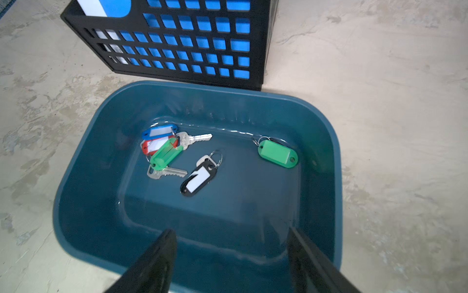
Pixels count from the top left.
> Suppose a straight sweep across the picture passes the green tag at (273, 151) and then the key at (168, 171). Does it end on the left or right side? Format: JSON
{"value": "left"}
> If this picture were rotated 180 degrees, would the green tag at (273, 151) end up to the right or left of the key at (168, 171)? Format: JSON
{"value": "left"}
